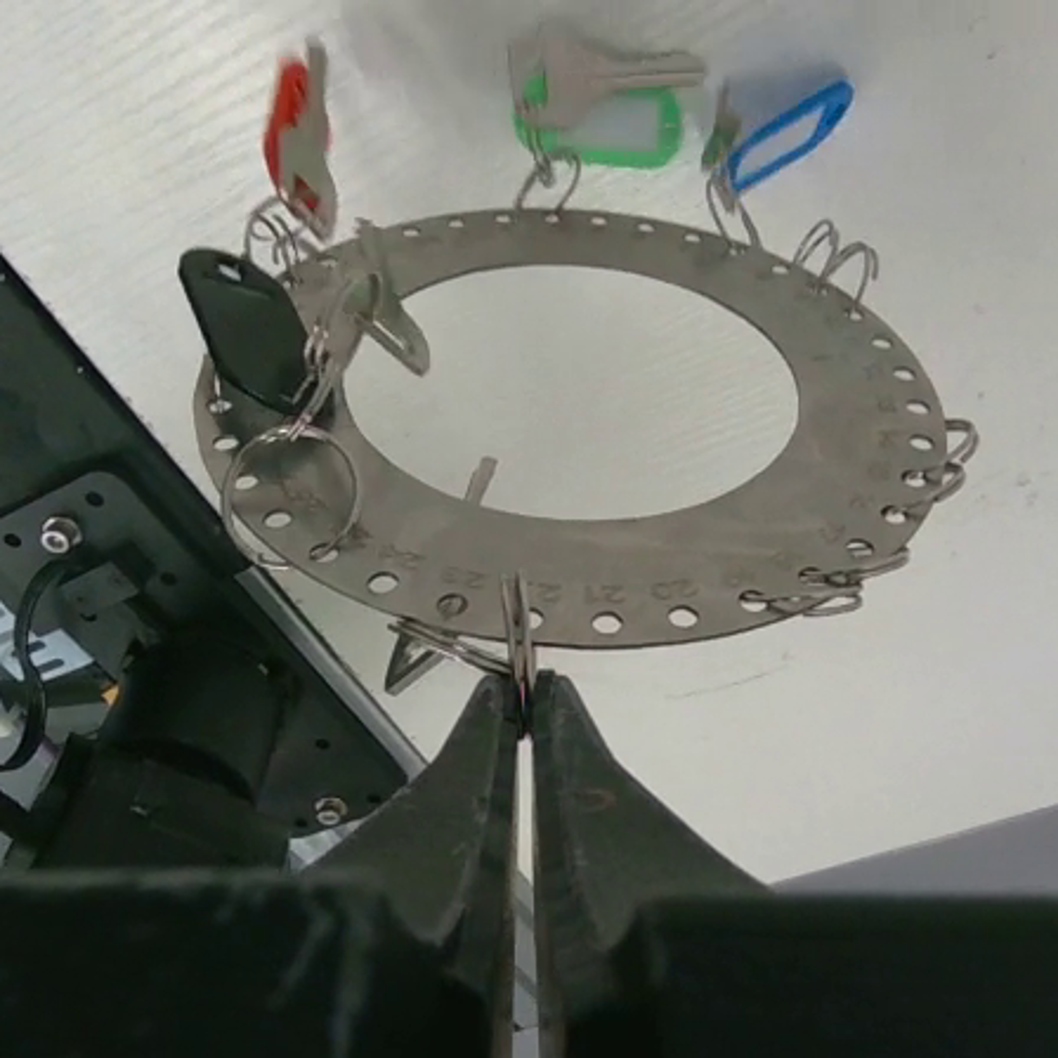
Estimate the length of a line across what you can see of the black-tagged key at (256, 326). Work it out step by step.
Actual span ≈ 1.7 cm
Edge pixels: (206, 346), (294, 312)
Span in pixels = √((294 - 206)² + (346 - 312)²) = 94 px
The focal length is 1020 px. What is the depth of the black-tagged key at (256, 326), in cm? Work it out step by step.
Depth = focal length × actual span / span in pixels = 1020 × 1.7 / 94 = 18.4 cm
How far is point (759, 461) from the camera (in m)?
0.35
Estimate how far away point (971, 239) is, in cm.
29.9
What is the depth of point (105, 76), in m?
0.28
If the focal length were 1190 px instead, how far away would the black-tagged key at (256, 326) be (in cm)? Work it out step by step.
Depth = focal length × actual span / span in pixels = 1190 × 1.7 / 94 = 21.5 cm
